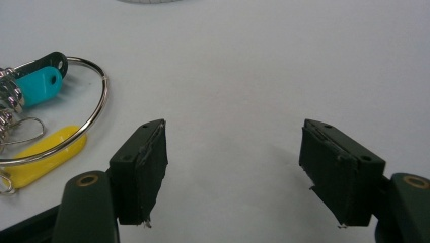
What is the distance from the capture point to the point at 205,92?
0.144 metres

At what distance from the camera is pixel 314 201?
0.350 ft

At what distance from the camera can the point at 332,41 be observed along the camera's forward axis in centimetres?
15.6

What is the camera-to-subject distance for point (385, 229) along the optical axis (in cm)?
6.1

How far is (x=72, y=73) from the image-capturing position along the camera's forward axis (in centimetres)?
16.3

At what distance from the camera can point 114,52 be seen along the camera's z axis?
17.1cm

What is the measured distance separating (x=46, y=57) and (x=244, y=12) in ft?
0.493

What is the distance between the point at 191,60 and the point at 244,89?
0.151ft

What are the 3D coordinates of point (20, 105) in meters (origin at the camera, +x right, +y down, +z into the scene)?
(-0.123, -0.010, 0.139)

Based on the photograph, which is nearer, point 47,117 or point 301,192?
point 301,192

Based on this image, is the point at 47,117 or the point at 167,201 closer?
the point at 167,201

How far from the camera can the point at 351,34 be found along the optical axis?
0.518ft

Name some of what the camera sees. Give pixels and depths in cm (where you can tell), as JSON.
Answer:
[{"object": "yellow tag", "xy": [44, 166], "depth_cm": 12.4}, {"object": "teal tag", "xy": [38, 86], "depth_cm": 14.3}, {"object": "key ring", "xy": [61, 108]}]

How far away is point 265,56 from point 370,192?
0.112m

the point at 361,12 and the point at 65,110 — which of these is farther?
the point at 361,12

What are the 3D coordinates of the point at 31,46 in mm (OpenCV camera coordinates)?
(-155, -63, 184)

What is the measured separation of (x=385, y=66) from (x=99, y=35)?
212mm

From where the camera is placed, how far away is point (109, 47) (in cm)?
17.4
